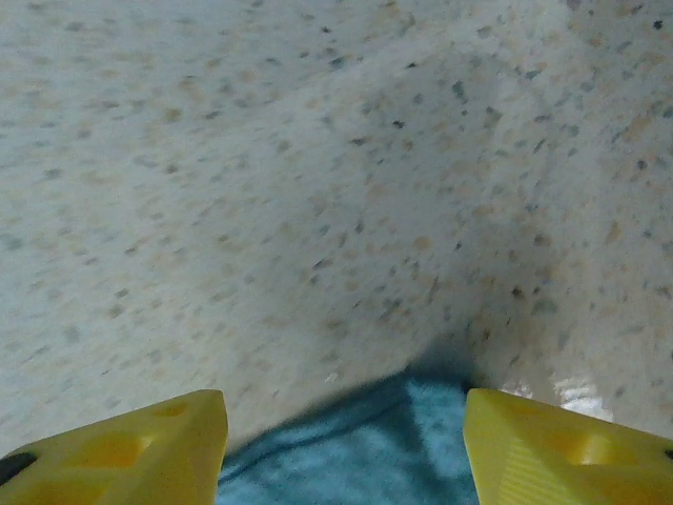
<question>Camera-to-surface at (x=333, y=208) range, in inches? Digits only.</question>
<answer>3.9</answer>
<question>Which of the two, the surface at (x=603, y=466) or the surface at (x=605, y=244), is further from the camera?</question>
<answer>surface at (x=605, y=244)</answer>
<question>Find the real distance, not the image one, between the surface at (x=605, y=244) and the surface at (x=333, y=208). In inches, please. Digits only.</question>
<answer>2.4</answer>
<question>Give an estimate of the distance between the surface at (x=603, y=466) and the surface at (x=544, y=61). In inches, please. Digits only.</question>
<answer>2.9</answer>
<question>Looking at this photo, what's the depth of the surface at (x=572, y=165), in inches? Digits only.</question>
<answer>3.4</answer>
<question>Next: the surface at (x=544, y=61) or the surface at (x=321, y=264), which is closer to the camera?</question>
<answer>surface at (x=544, y=61)</answer>
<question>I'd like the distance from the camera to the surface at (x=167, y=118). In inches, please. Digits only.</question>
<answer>4.0</answer>
